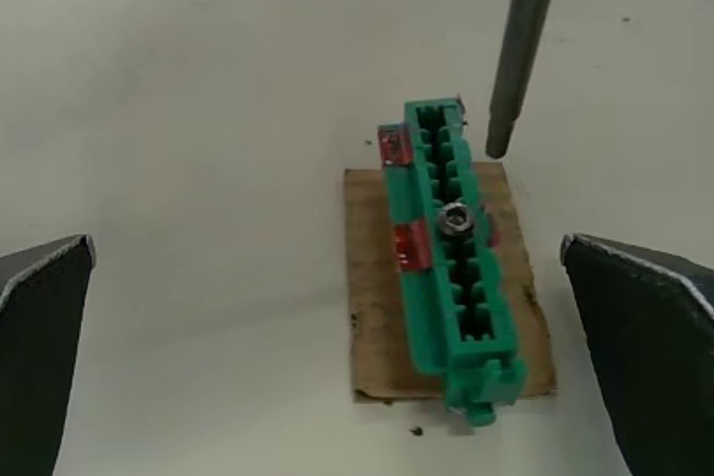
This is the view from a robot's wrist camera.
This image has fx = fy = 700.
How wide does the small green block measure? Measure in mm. 13 millimetres
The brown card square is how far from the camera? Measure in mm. 98 millimetres
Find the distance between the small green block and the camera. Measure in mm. 92 millimetres
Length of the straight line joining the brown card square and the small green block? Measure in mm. 15 millimetres
